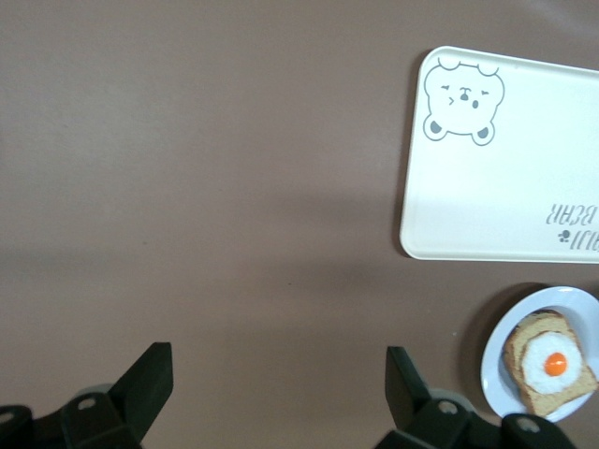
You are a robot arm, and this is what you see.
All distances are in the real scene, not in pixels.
How far is it from point [522, 302] over to point [422, 196]?
20.6cm
depth from camera for point [180, 99]
39.9cm
Quick one: depth of point [422, 196]?
47.3cm
Is point [24, 49] or point [577, 369] the nearer one?
Point [24, 49]
Does point [522, 302] appear closer to the camera than point [376, 16] in this picture? Yes or no?
No
Work out how far point [48, 120] is from the camera's viewpoint.
37.7cm
